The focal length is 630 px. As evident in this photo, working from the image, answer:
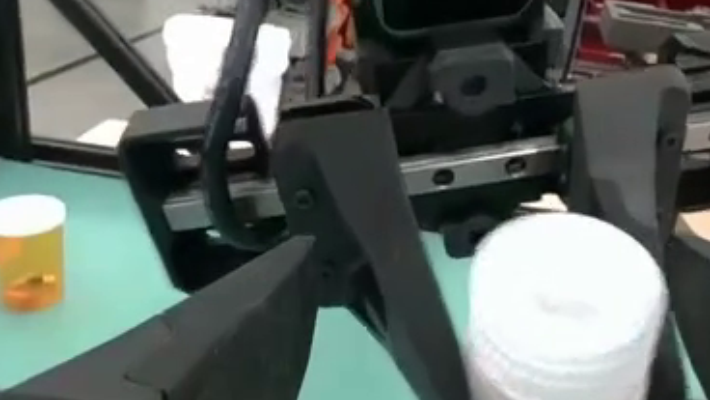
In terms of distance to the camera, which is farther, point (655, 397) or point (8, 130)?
point (8, 130)

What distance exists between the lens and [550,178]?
17.3cm

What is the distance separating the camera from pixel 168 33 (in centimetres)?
234.0

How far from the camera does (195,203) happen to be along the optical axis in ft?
0.57

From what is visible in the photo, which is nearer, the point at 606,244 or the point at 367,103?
the point at 606,244

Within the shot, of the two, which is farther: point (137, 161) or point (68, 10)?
point (68, 10)

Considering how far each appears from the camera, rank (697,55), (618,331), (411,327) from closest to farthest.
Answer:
(618,331) → (411,327) → (697,55)

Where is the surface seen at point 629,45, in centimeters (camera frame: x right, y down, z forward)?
(98.3, -54.9, 209.1)

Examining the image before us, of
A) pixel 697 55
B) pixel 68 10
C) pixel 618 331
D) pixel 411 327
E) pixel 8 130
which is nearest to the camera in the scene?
pixel 618 331

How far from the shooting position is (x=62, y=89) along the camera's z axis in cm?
315.3

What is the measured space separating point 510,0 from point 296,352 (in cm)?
11.3

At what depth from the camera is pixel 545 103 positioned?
0.543ft

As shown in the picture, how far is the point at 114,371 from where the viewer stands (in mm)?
65

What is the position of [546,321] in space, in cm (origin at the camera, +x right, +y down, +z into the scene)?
(3.0, 1.9, 9.5)

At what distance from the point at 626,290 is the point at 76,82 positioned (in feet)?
11.55

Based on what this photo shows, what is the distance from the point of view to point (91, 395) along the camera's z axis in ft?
0.20

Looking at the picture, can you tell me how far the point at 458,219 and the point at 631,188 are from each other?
0.197 feet

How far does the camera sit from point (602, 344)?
9.2cm

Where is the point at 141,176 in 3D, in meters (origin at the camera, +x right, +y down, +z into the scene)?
(-0.053, -0.006, 0.166)

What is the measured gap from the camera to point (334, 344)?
1.431 ft

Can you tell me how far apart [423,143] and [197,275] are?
75mm

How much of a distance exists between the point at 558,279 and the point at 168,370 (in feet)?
0.19

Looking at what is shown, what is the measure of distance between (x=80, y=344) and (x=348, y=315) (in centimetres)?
17.2
